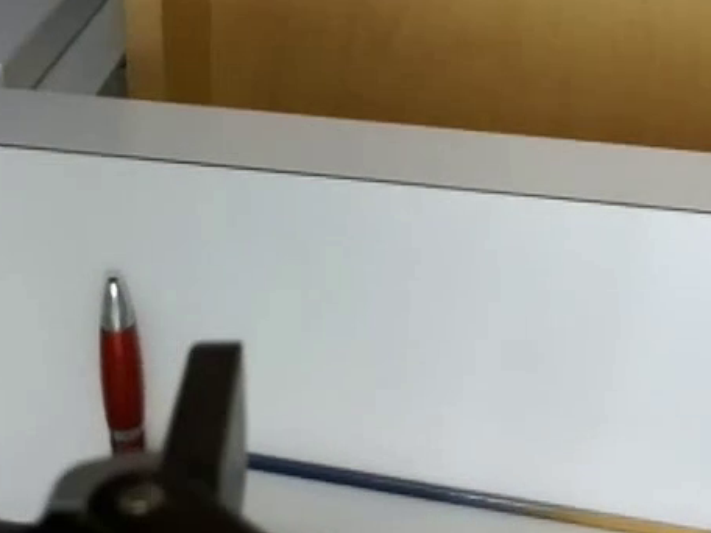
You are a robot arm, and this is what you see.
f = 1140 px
The surface at (x=688, y=7) and the surface at (x=38, y=139): which is further from the camera? Answer: the surface at (x=688, y=7)
Estimate how far from the lens the red pen @ (x=120, y=368) is. Answer in cm. Answer: 35.3cm
In terms of depth, which comes first from the camera: the surface at (x=83, y=106) or the surface at (x=661, y=50)? Answer: the surface at (x=83, y=106)
Say whether the surface at (x=705, y=362) is located less than 59cm from the camera that shot this. Return a boolean. Answer: true
What's the camera's distance to the surface at (x=652, y=391)? Answer in cm. Answer: 35.9cm
what is distance of the surface at (x=611, y=220) to the camera
Answer in cm. Answer: 32.6cm
